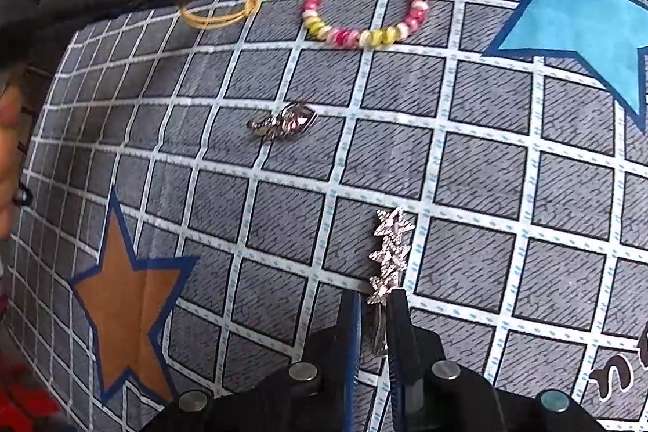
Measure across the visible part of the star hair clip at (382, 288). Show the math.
True span ≈ 6.4 cm
Edges: (372, 351), (397, 208)
Span in pixels = √((397 - 372)² + (351 - 208)²) = 145 px
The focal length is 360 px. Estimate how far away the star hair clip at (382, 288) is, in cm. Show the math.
Distance from the camera = focal length · true span / span in pixels = 360 · 6.4 / 145 = 15.9 cm
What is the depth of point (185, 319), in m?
0.175
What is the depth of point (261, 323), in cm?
16.3
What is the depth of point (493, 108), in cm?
15.1
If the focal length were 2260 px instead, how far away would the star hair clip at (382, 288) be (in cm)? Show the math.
Distance from the camera = focal length · true span / span in pixels = 2260 · 6.4 / 145 = 99.8 cm
